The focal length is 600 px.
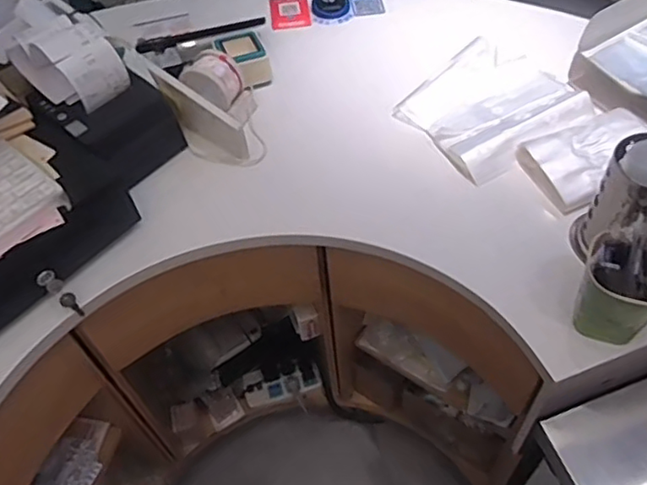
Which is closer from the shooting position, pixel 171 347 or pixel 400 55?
pixel 400 55

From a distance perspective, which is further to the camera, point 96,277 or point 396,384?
point 396,384

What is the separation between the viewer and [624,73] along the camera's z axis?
91.1 centimetres

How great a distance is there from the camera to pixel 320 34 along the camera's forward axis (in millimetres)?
1180

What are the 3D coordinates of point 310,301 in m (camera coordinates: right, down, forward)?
(-0.024, 0.109, 1.126)

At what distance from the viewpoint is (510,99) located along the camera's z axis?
1.00m

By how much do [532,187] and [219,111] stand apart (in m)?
0.50

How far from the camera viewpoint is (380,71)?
109.6 centimetres

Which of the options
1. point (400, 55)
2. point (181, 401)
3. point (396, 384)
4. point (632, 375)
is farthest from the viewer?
point (181, 401)

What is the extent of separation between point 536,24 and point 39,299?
93.4cm

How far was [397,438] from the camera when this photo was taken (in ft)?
4.74

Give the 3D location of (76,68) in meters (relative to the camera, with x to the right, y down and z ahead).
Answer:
(-0.342, -0.243, 0.851)

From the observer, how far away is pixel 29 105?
0.92 metres

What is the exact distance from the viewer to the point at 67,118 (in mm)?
908

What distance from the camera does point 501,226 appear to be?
0.86 meters

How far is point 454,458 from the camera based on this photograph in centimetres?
127.1

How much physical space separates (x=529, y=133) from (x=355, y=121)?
29.1cm

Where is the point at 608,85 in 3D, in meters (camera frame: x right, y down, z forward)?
(0.464, -0.255, 0.951)

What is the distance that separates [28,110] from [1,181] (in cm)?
15.2

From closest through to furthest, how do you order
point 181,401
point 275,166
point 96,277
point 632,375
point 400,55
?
1. point 632,375
2. point 96,277
3. point 275,166
4. point 400,55
5. point 181,401

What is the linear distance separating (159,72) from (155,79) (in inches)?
0.59

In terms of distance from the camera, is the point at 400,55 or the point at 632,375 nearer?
the point at 632,375

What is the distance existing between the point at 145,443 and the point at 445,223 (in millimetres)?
796
